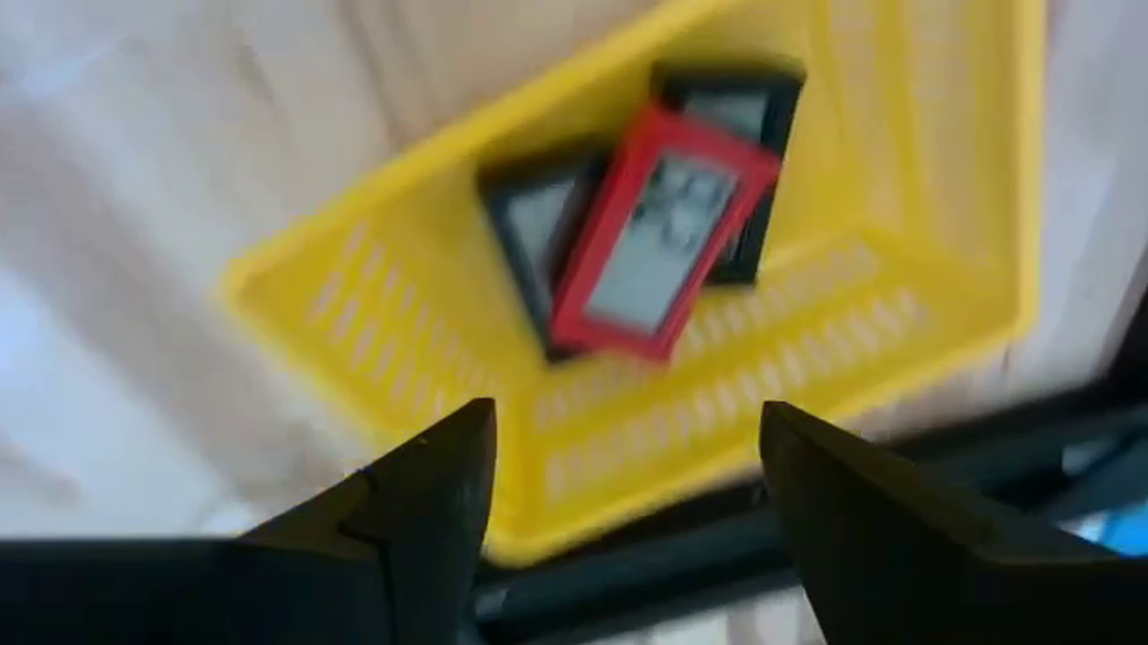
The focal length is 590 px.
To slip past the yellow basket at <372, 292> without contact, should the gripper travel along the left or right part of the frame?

right

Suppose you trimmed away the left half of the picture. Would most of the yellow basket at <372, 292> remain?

no

